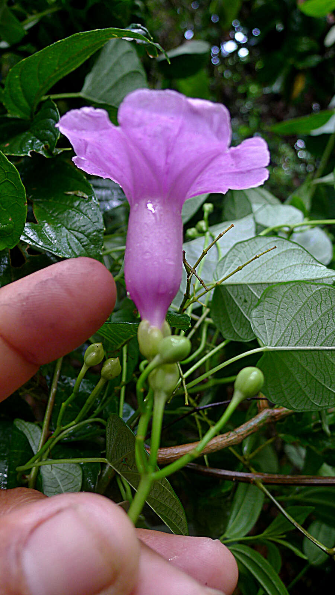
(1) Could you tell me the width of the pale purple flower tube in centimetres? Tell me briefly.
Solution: About 3.9 cm across.
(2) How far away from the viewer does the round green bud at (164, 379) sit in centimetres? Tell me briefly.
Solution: Estimated at 10.0 cm.
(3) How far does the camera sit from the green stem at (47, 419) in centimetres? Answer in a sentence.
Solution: I'd say 14.8 cm.
